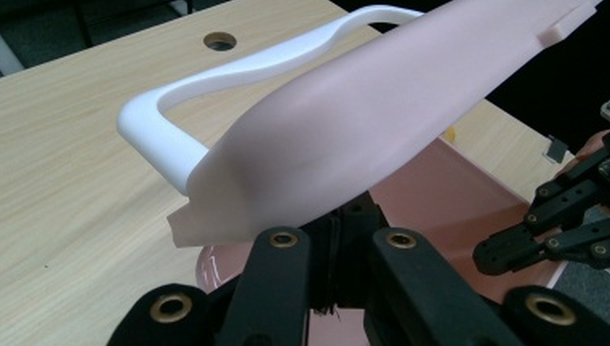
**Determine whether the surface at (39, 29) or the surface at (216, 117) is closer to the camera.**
That would be the surface at (216, 117).

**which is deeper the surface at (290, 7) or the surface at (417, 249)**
Probably the surface at (290, 7).

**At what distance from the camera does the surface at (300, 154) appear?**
Depth: 0.077 m.

